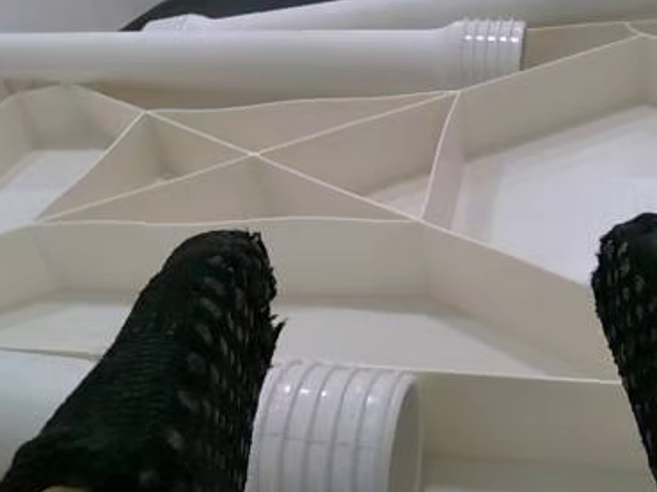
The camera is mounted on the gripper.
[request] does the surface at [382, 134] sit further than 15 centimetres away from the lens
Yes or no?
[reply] Yes
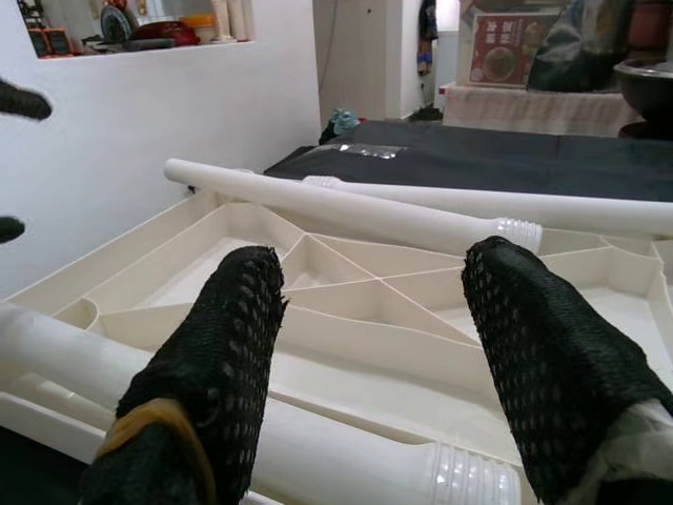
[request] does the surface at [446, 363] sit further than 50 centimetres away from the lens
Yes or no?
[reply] No
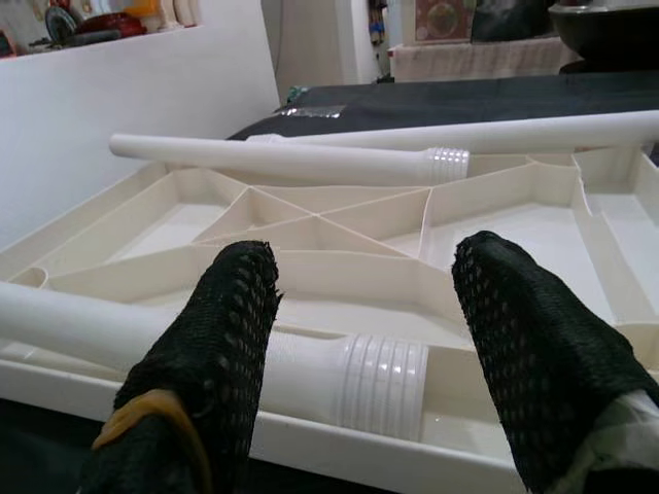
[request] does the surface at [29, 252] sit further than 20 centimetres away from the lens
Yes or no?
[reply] Yes
